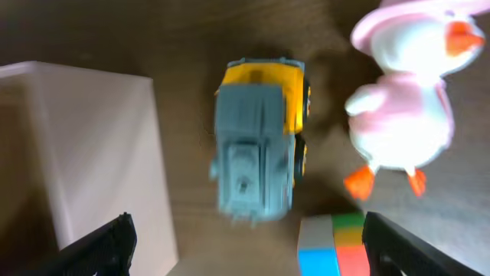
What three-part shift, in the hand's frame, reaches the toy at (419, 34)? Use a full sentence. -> To touch the toy at (419, 34), the robot must shift its gripper 9.1 centimetres right, 6.6 centimetres up and 6.7 centimetres forward.
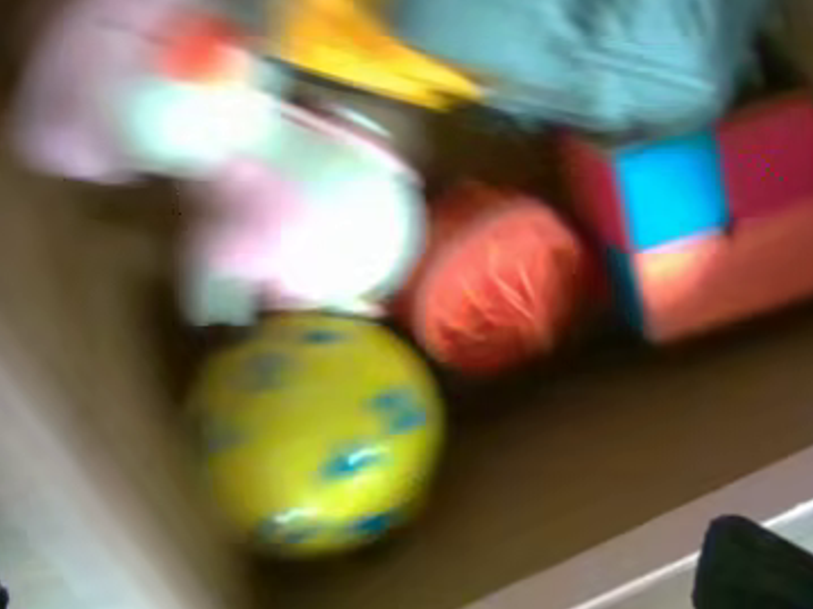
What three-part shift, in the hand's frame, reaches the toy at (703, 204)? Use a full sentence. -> To touch the toy at (703, 204), the robot must shift its gripper 8.7 centimetres right, 1.3 centimetres up and 10.4 centimetres forward.
